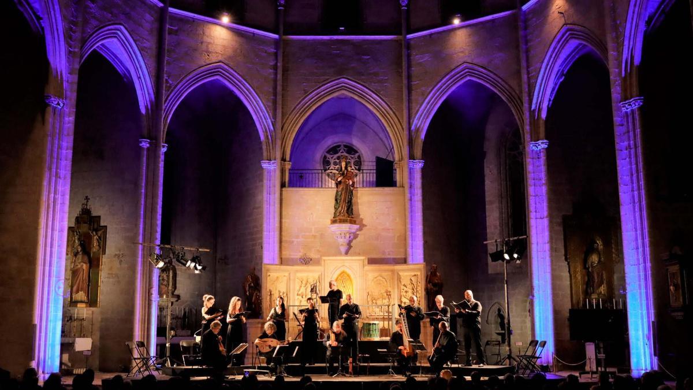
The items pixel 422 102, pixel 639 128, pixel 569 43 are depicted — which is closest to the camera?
pixel 639 128

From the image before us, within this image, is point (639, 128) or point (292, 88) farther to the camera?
point (292, 88)

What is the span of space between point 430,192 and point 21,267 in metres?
12.5

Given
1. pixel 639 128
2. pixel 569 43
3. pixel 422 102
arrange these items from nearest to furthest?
pixel 639 128, pixel 569 43, pixel 422 102

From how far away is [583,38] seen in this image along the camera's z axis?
16344 millimetres

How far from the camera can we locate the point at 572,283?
18.0 m

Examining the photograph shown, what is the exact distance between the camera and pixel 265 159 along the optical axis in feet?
67.9

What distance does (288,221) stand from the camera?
2044cm

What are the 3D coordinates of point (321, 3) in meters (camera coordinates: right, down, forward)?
(-0.80, -6.06, 21.62)

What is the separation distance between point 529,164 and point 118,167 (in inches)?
442

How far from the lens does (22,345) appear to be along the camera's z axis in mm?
12805

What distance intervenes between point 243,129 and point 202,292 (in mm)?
5453

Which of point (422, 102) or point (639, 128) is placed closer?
point (639, 128)

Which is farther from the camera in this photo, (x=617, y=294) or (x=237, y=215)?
(x=237, y=215)

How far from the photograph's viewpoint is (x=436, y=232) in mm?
21641

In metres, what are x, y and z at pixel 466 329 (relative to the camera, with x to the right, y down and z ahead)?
(2.73, 3.07, 15.58)

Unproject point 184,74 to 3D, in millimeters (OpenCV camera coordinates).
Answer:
(-4572, -3390, 19266)

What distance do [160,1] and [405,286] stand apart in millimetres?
10290

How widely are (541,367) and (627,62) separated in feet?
24.1

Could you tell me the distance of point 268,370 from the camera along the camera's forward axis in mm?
14766

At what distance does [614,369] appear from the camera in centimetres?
1730

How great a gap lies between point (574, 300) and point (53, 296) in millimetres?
12569

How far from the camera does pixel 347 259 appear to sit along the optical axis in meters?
19.0
